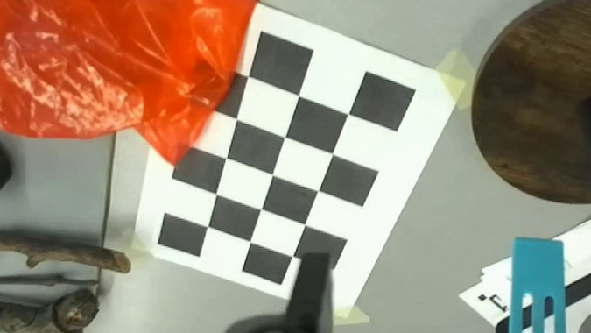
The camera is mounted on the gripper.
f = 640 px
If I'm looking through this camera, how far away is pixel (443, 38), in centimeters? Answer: It's about 44.7 cm away.
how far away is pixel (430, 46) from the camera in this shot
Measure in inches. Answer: 17.8 in or so.
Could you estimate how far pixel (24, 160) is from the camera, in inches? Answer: I'd estimate 23.5 in.
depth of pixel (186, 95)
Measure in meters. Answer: 0.504 m from the camera.
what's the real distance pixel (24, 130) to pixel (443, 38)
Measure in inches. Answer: roughly 13.4 in
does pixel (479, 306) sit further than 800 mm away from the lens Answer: no
